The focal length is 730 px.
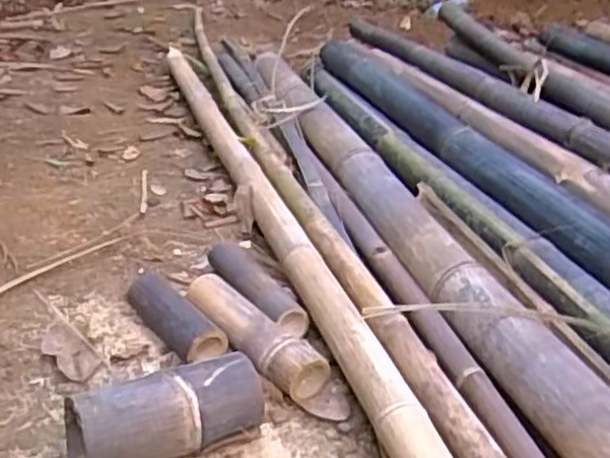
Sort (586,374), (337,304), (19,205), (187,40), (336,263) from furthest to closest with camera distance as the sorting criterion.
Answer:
1. (187,40)
2. (19,205)
3. (336,263)
4. (337,304)
5. (586,374)

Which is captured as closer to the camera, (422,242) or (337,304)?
(337,304)

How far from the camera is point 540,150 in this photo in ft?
5.027

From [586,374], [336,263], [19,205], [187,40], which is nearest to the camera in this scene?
[586,374]

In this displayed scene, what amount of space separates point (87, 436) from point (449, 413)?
40.3 centimetres

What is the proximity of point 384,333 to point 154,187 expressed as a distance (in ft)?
2.399

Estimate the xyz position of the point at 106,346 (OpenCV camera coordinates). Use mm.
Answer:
(-278, 164, 1013)

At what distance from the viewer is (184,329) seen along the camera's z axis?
1008mm

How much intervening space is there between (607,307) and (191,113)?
1228 millimetres

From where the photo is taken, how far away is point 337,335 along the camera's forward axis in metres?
0.973

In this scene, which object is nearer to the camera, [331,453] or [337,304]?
[331,453]

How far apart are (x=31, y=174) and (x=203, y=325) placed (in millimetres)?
733

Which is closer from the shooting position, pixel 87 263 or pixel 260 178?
pixel 87 263

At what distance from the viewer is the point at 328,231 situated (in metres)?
1.220

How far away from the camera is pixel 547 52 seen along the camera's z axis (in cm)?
209.9

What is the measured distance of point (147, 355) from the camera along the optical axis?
1.012 metres

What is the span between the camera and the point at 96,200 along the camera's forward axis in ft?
4.701

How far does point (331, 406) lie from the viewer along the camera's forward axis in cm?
93.9

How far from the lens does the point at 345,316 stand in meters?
0.990

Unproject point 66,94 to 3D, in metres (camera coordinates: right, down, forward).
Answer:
(-0.660, -0.370, 2.016)

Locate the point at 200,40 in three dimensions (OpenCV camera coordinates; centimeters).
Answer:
(-39.3, -71.0, 275.2)

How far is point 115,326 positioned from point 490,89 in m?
1.221

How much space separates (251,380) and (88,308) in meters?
0.370
